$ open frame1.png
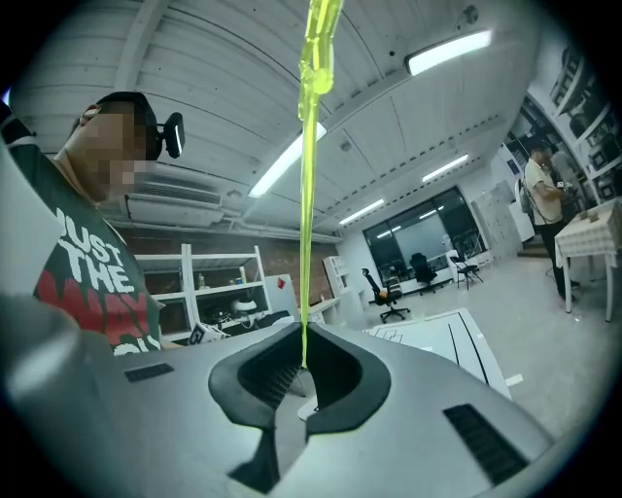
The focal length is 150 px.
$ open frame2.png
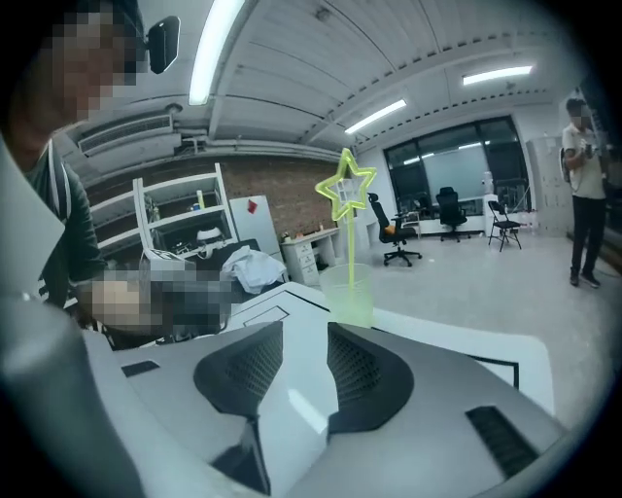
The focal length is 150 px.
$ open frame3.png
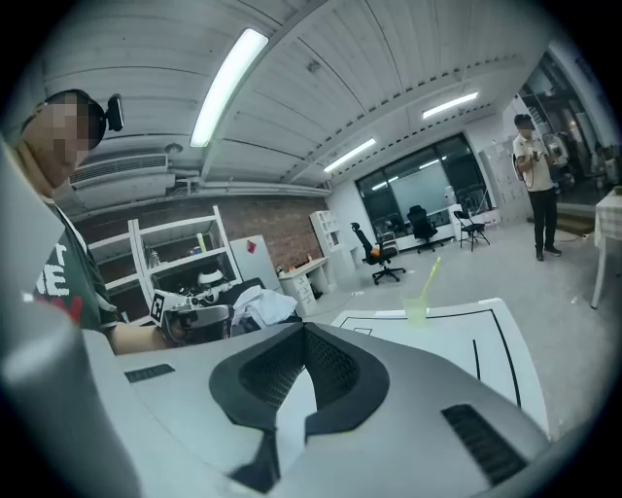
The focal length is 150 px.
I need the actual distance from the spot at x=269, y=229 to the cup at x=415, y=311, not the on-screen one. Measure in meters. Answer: About 3.06 m
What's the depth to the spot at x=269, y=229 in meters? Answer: About 3.12 m
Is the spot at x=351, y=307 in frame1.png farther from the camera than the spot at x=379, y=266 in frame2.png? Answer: Yes
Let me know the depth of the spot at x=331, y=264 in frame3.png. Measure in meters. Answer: About 3.95 m
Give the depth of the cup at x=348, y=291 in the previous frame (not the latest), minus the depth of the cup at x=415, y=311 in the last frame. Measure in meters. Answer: -0.18 m
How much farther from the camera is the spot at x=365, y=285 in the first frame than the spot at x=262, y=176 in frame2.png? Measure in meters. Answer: 2.29 m
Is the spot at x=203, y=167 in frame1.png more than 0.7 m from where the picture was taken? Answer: Yes
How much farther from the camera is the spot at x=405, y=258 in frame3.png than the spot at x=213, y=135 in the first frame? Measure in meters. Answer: 2.08 m
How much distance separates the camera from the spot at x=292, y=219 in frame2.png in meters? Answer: About 3.07 m
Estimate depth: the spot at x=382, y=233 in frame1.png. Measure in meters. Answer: About 4.98 m
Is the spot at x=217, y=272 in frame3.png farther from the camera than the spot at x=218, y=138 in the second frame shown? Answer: No
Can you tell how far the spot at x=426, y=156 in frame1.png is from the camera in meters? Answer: About 2.29 m
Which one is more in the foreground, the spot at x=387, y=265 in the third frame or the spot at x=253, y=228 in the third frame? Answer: The spot at x=253, y=228 in the third frame
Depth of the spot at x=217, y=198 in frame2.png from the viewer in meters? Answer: About 2.11 m
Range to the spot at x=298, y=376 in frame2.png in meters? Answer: About 0.16 m
